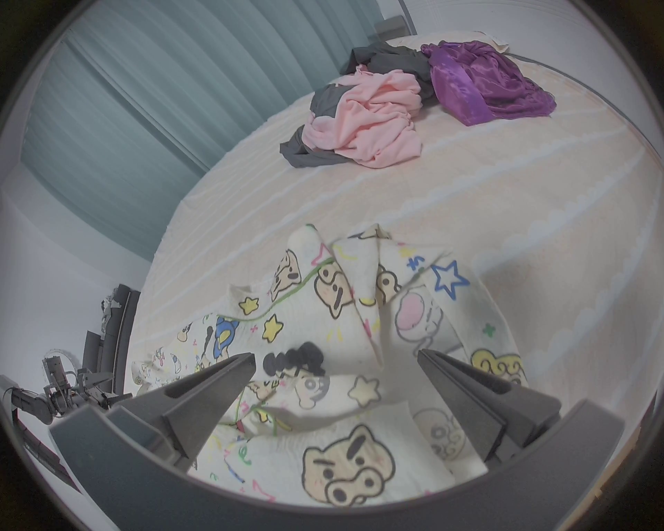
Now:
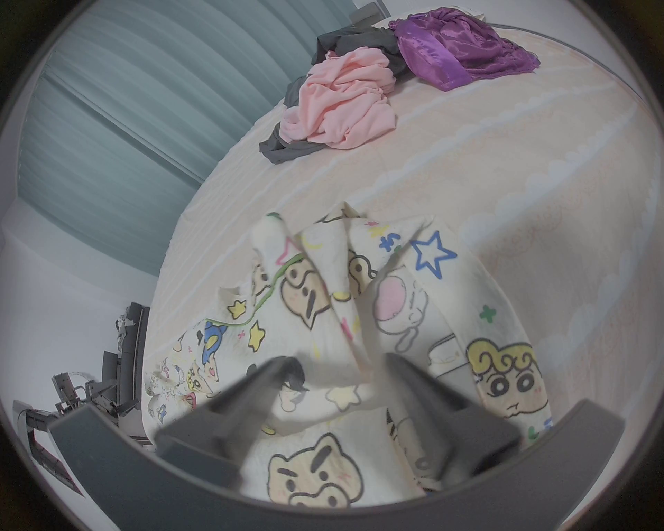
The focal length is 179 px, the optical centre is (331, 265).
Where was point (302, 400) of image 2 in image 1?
[323, 397]
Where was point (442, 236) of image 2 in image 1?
[458, 266]
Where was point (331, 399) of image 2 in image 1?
[352, 396]
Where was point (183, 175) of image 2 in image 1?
[188, 160]
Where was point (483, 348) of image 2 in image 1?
[484, 356]
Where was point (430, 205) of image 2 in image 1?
[449, 236]
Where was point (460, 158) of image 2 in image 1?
[477, 197]
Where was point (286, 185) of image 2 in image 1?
[309, 192]
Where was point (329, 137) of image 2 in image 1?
[359, 154]
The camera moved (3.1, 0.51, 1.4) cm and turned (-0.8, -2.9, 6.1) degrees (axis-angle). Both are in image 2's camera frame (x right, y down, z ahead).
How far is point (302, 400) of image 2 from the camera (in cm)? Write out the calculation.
In image 1: (323, 397)
Lens distortion: too large to triangulate
Depth ~ 10.8 cm
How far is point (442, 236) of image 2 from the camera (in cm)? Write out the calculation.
In image 1: (458, 266)
Lens distortion: too large to triangulate
Depth ~ 8.1 cm
